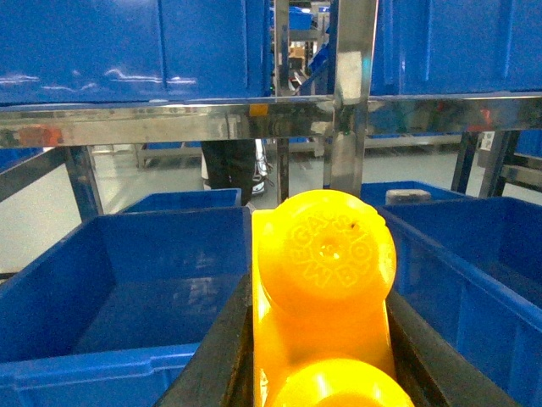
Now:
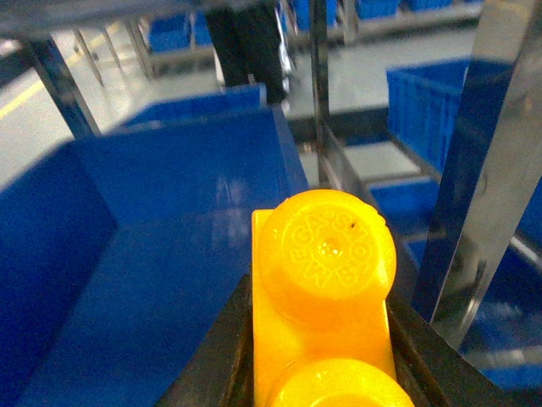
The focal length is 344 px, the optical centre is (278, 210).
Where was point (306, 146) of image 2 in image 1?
hidden
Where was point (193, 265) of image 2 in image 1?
[173, 314]
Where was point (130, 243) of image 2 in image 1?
[125, 297]
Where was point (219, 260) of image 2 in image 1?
[193, 311]
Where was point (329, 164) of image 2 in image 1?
hidden
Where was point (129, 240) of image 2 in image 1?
[123, 295]
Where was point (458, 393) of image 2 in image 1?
on the gripper
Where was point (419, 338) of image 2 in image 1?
on the gripper
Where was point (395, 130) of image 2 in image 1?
hidden
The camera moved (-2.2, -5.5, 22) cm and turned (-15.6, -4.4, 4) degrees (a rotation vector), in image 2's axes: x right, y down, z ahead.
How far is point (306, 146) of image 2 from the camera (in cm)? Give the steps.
Match in image 1: hidden, so can't triangulate
Depth by eye ≈ 97.9 cm
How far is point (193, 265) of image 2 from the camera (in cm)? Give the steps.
Match in image 1: (173, 314)
Lens distortion: small
Corrected for the turn = (173, 314) rotated by (15.6, 4.4, -4) degrees = (209, 222)
Parallax in y = 222 − 265 = -43 px
Pixels from centre = 222 − 210 = 12 px
Depth = (focal length × move down − pixels from centre × move ahead) ÷ parallax = (344 × (-5.5) − 12 × 22) ÷ (-43) = (-1892 − 264) ÷ (-43) = -2156 ÷ (-43) = 50.1 cm
